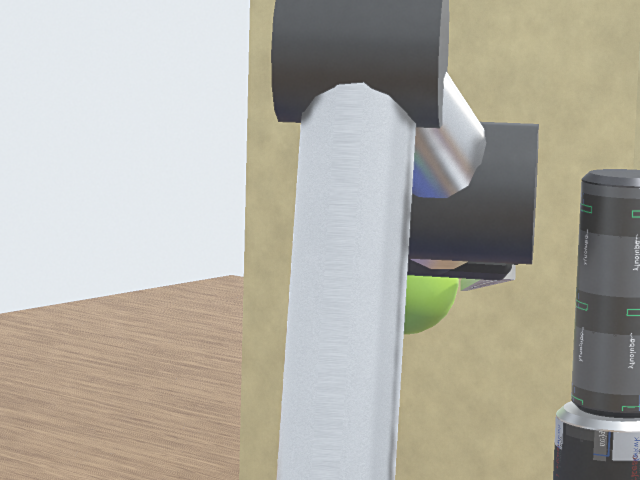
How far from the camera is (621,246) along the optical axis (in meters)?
1.07

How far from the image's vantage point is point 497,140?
1073mm

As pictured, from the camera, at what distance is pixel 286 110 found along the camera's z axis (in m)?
1.01

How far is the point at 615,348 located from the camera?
1.08m

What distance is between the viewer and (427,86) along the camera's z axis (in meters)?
0.99

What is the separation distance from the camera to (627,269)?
42.11 inches

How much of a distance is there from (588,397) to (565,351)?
229.6 centimetres

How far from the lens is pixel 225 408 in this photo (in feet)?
17.25

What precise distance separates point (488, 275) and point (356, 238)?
10.37 inches

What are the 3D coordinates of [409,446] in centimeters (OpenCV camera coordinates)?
(16.4, 37.9, 359.6)

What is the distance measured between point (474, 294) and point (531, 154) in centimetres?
241.6

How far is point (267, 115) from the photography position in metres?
3.73

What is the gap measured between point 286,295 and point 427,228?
267.8 cm

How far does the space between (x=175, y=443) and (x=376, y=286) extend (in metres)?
3.94

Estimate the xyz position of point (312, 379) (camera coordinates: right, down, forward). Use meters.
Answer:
(-0.004, 0.070, 0.976)

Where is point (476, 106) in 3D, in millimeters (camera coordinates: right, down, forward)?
(274, -234, 3432)

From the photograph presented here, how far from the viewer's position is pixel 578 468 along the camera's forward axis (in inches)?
42.77

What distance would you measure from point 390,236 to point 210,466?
3723mm
